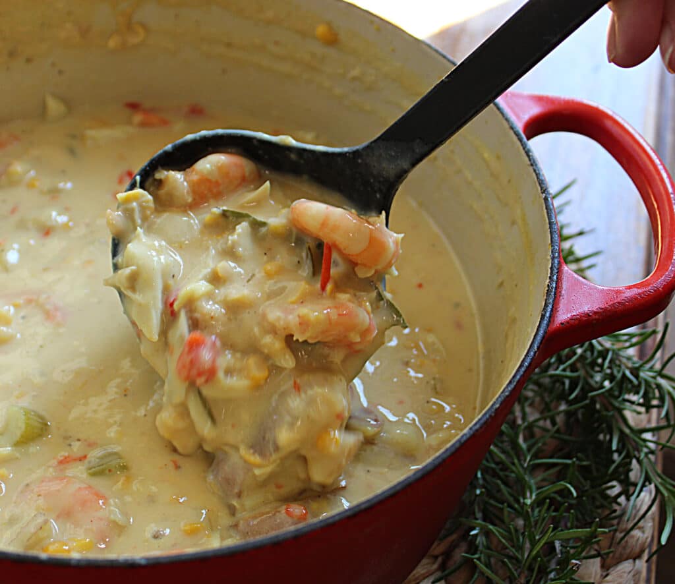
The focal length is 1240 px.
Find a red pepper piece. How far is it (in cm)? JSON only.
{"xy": [198, 358], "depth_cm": 40.5}
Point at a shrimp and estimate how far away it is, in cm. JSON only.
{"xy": [323, 321], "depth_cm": 40.1}
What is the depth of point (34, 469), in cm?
41.9
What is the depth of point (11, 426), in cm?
42.7
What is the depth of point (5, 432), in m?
0.427
